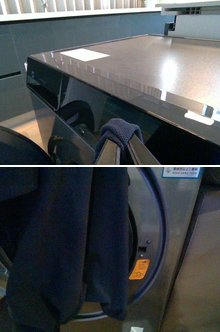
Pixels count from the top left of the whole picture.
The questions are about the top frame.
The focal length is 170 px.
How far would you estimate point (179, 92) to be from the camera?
0.733 feet

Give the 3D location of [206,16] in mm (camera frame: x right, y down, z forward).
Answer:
(332, -226, 608)

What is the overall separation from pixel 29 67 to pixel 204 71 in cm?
39.8

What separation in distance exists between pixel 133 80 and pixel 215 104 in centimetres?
11.4

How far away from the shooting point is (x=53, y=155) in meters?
0.507

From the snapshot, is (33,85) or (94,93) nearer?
(94,93)

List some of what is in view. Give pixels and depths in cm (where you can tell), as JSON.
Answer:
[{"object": "clothes", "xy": [118, 129], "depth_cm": 8.6}, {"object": "white label", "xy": [84, 55]}]

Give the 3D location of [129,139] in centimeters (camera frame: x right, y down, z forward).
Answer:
(1.0, 2.8, 8.4)

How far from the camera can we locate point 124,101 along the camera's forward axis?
0.197 metres

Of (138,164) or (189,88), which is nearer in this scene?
(138,164)

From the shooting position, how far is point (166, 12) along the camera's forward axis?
0.687 meters

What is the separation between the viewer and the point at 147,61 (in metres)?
0.375

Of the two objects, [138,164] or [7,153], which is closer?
[138,164]

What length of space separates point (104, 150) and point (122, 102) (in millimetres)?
126

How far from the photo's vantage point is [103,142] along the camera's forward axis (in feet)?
0.280

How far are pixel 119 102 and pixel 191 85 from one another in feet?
0.374

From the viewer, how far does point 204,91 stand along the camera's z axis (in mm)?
225

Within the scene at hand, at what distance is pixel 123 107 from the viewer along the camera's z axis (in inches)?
7.78
